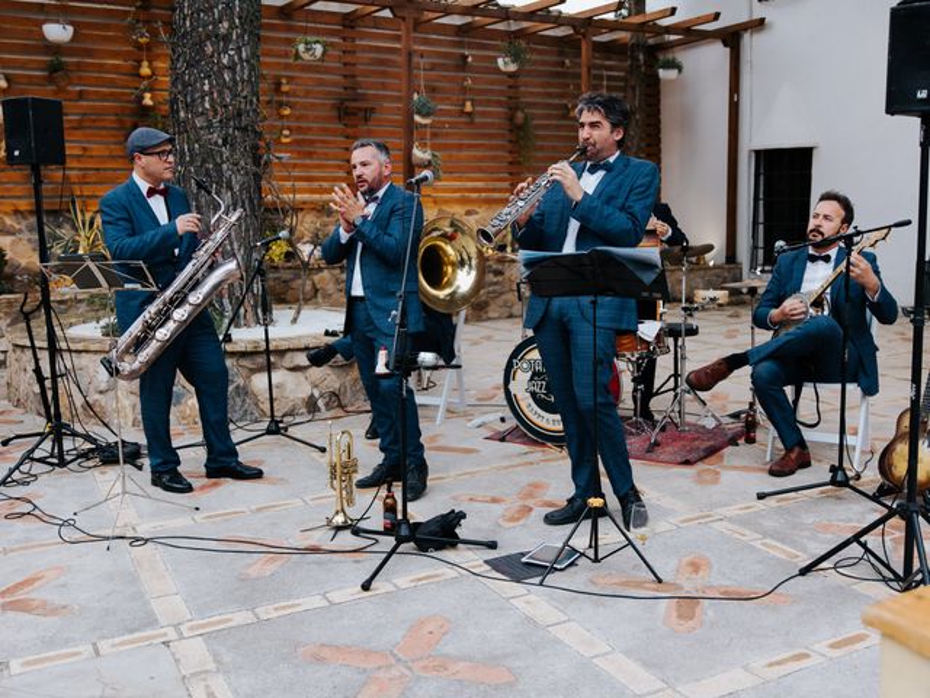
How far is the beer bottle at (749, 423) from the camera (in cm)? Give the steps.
Edge pixels: (750, 402), (750, 444)
Actual span parallel to the image plane ≈ 24.4 cm
Apparent span = 444 - 402 = 42 px
Focal length ≈ 1010 px
Distance = focal length × actual span / apparent span = 1010 × 24.4 / 42 = 586.8 cm
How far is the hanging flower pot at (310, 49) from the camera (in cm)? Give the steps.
Edge pixels: (294, 50), (326, 50)
Actual span parallel to the image plane ≈ 36.1 cm
Apparent span = 326 - 294 = 32 px
Distance = focal length × actual span / apparent span = 1010 × 36.1 / 32 = 1139.4 cm
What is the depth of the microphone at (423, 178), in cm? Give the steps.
Edge pixels: (411, 187), (434, 172)
Actual span parallel to the image plane ≈ 10.4 cm
Apparent span = √((434 - 411)² + (187 - 172)²) = 27 px
Distance = focal length × actual span / apparent span = 1010 × 10.4 / 27 = 389.0 cm
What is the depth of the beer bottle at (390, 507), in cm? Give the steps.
Edge pixels: (390, 483), (389, 531)
Actual span parallel to the image plane ≈ 19.6 cm
Apparent span = √((390 - 389)² + (531 - 483)²) = 48 px
Distance = focal length × actual span / apparent span = 1010 × 19.6 / 48 = 412.4 cm
